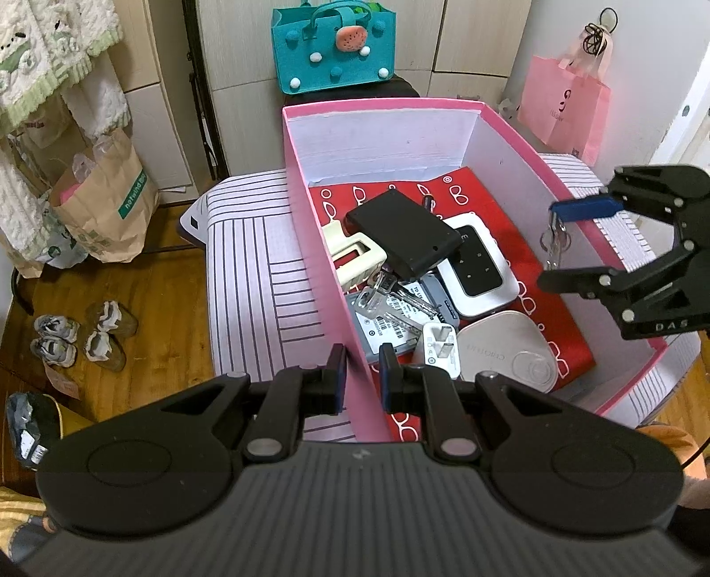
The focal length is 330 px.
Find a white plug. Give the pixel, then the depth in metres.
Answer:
(438, 346), 0.210 metres

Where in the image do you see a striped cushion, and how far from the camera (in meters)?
[257,248], 0.301 meters

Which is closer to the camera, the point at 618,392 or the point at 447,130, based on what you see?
the point at 618,392

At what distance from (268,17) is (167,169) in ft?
2.247

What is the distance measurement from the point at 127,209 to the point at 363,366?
991 millimetres

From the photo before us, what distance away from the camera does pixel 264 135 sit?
0.994m

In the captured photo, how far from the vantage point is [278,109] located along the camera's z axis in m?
0.927

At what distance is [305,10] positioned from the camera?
0.638 metres

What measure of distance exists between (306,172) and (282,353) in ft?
0.569

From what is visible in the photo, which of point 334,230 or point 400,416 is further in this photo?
point 334,230

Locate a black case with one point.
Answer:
(403, 230)

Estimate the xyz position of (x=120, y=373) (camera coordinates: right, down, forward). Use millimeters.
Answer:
(-770, 313, 833)

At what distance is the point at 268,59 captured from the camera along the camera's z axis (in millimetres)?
777

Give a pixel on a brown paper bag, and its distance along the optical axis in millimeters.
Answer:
(102, 203), 710 millimeters

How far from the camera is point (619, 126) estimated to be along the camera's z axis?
0.643 metres

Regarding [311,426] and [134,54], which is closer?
[311,426]

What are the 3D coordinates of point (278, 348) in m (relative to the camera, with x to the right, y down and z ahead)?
(-0.063, 0.056, 0.251)

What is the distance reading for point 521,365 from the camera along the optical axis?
8.39 inches

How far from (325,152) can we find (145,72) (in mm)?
937

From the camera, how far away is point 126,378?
82.8 centimetres

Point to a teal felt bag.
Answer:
[333,40]

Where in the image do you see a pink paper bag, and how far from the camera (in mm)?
(564, 111), 770 mm

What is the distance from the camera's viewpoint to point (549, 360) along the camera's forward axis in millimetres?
214
